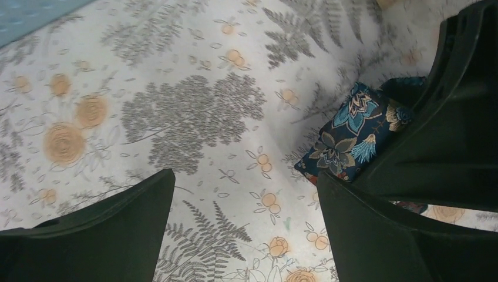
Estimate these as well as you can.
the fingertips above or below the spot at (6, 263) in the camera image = above
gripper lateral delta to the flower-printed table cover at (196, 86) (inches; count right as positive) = -1.8
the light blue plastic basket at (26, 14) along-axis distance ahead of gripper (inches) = 5.4
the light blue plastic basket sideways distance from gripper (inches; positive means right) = -7.3
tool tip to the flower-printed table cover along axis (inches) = 4.1
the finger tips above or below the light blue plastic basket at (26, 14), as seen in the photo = below
